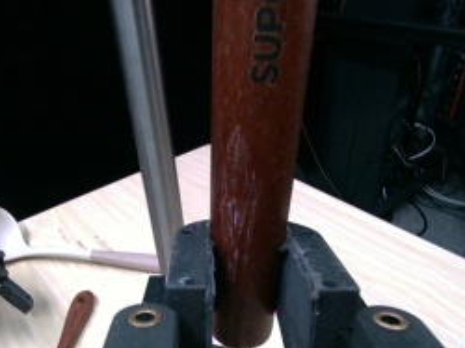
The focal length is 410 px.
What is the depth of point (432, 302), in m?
0.433
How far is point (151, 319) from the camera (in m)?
0.070
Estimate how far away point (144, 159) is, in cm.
20.6
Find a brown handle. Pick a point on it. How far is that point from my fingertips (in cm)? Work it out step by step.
Where the fingertips would meet: at (235, 246), depth: about 11.2 cm
Brown handle: at (263, 30), depth: about 6.9 cm
Forward = object depth - fingertip depth = 6.9 - 11.2 = -4.3 cm
Right of the fingertips: about 0.1 cm
Down from the fingertips: about -3.9 cm
Total distance = sqrt(forward^2 + right^2 + down^2) = sqrt((-4.3)^2 + 0.1^2 + (-3.9)^2) = 5.8 cm
